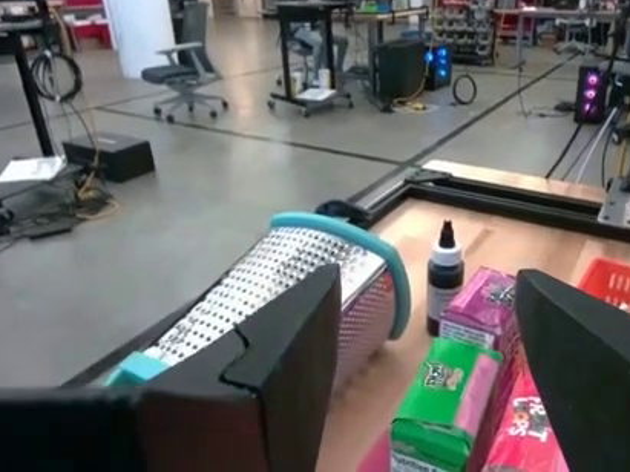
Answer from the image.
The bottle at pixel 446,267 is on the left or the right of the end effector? right
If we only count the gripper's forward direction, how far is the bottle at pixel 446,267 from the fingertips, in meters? 0.307
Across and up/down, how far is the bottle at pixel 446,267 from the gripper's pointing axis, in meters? 0.045 to the right; 0.155 down
